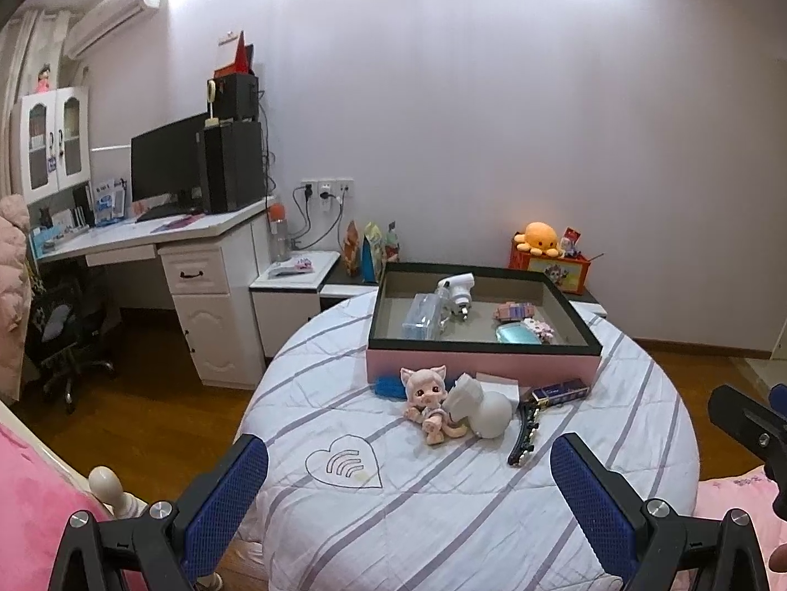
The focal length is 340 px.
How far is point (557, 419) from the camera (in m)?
0.341
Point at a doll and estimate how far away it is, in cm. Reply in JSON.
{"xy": [425, 386], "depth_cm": 32.9}
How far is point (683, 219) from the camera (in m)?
1.302
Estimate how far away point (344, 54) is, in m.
1.063
